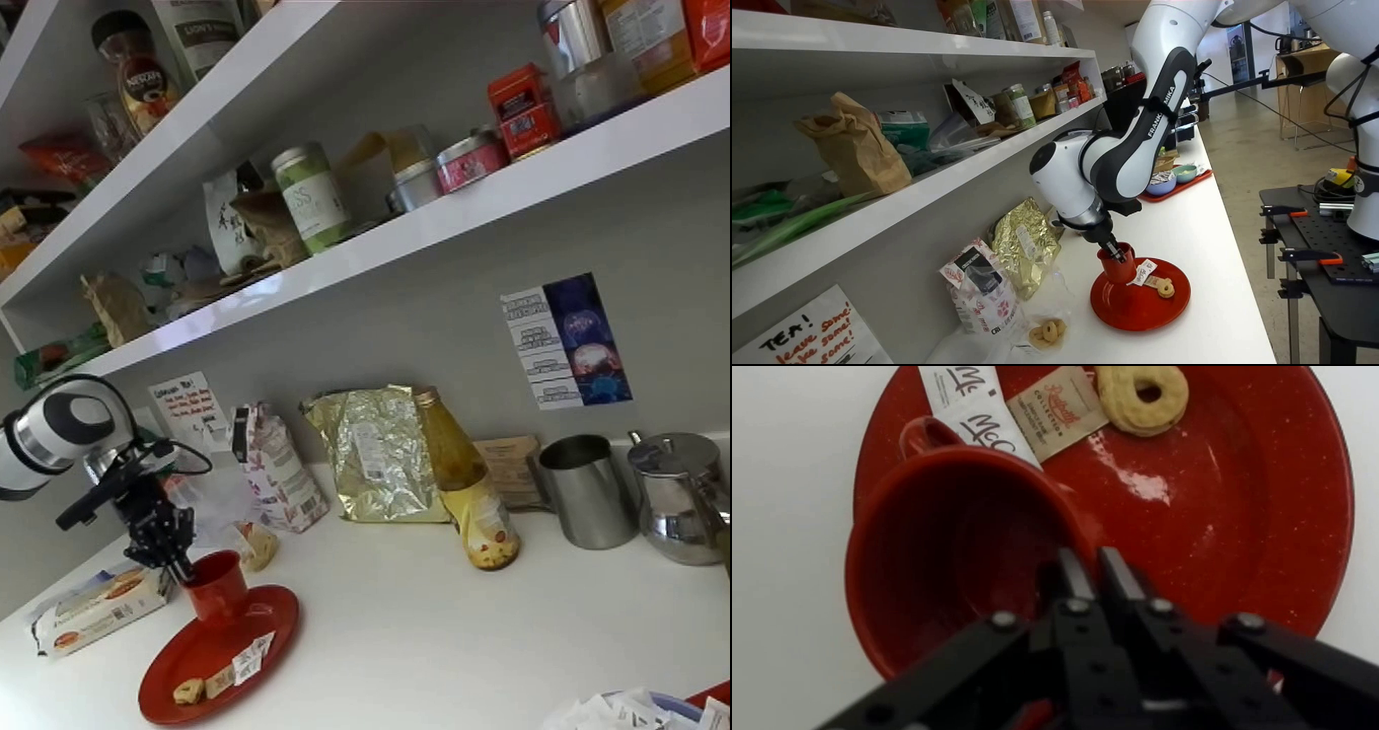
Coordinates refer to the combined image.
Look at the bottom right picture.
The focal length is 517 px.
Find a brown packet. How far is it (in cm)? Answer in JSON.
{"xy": [1058, 408], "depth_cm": 29.4}
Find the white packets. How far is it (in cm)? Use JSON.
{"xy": [987, 420], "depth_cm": 29.3}
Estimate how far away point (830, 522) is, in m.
0.336
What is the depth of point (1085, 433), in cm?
29.1
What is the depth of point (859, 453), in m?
0.304
